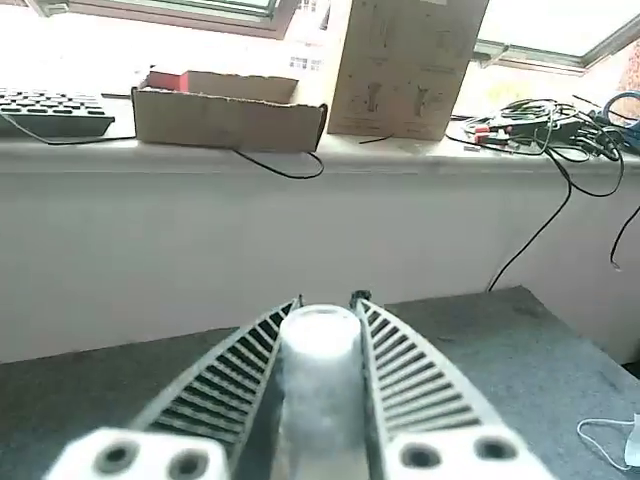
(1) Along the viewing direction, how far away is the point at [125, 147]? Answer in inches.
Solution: 16.1
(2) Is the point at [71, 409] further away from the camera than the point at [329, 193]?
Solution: No.
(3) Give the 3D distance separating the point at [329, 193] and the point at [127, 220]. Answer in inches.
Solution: 9.2
